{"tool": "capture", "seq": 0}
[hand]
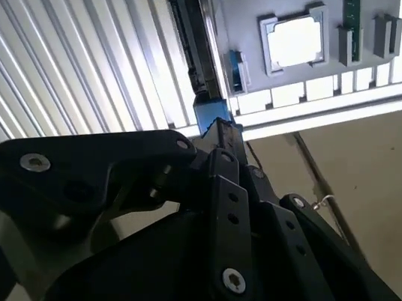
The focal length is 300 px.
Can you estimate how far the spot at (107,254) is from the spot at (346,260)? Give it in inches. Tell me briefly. Estimated: 2.9 inches.
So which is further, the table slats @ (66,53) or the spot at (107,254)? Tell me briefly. Probably the table slats @ (66,53).
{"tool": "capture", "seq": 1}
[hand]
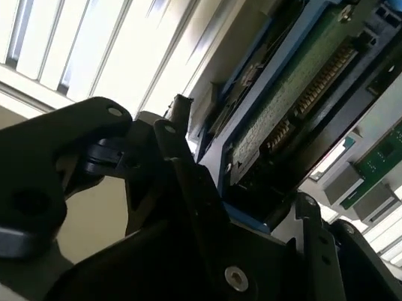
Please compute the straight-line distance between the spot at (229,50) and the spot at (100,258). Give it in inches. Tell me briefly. About 6.9 inches, straight-line.
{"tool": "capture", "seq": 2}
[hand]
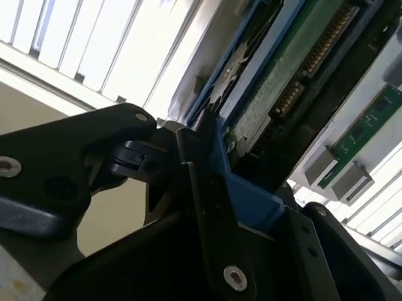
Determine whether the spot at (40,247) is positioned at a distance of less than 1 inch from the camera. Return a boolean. false
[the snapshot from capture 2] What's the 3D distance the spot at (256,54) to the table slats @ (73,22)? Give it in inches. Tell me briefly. Close to 7.1 inches.
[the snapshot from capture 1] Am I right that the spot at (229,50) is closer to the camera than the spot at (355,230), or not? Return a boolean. false
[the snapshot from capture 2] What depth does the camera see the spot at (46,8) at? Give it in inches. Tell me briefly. Around 9.6 inches.
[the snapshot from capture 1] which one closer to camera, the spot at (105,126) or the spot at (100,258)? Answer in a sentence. Pretty sure it's the spot at (100,258).
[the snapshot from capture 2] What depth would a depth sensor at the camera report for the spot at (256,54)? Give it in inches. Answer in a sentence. It's about 5.5 inches away.
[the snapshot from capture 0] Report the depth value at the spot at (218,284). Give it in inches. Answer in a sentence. That's 2.5 inches.
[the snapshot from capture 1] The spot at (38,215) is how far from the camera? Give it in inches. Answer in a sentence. It's 2.5 inches away.
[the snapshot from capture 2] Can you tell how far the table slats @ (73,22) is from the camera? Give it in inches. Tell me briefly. About 9.7 inches.
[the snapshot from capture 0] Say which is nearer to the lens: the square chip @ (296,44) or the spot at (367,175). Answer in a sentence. The square chip @ (296,44) sits closer.
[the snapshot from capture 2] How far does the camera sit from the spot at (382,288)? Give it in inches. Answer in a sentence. The depth is 3.4 inches.
